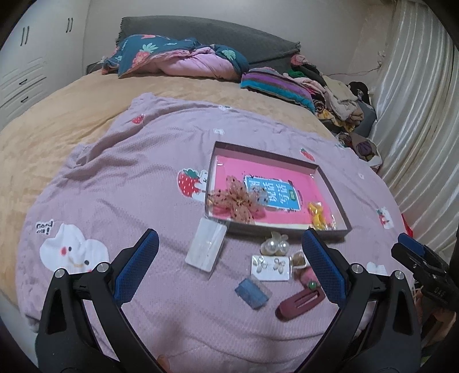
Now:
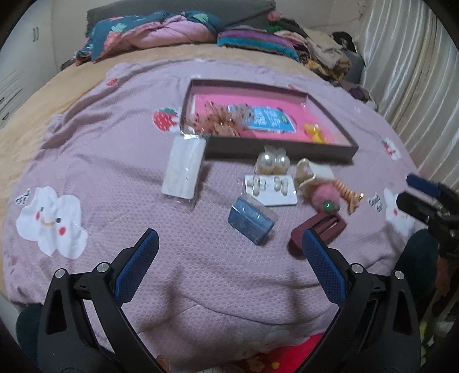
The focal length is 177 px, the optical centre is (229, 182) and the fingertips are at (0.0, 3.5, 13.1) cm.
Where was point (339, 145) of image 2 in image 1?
[334, 229]
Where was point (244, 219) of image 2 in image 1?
[247, 293]
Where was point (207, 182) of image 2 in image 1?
[222, 258]
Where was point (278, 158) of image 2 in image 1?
[280, 244]
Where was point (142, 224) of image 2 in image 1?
[168, 285]
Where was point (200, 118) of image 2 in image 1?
[221, 195]
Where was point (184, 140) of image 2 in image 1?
[209, 223]
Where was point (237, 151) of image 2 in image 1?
[249, 232]
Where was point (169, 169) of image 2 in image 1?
[193, 246]
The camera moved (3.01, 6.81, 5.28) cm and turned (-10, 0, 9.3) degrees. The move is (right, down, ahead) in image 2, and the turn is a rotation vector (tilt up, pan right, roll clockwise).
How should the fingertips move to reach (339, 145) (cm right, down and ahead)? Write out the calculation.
Same point in image 1: (334, 229)
Lens distortion: too large to triangulate
Depth by eye ~ 24.6 cm
Right of the camera ~ 18.1 cm
Down from the camera ~ -6.1 cm
From the fingertips = (right, down, depth) - fingertips = (18.1, -6.1, 24.6) - (0.0, 3.5, 13.1) = (18.1, -9.6, 11.5) cm
Between the fingers? no
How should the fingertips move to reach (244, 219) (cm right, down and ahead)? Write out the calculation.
Same point in image 1: (247, 293)
Lens distortion: too large to triangulate
Depth by eye ~ 16.6 cm
Right of the camera = (x - centre x) * depth / focal length = (244 - 229) * 16.6 / 177 = 1.4 cm
Down from the camera = (y - centre y) * depth / focal length = (219 - 182) * 16.6 / 177 = 3.5 cm
From the fingertips = (right, down, depth) - fingertips = (1.4, 3.5, 16.6) - (0.0, 3.5, 13.1) = (1.4, 0.0, 3.5) cm
Between the fingers? no
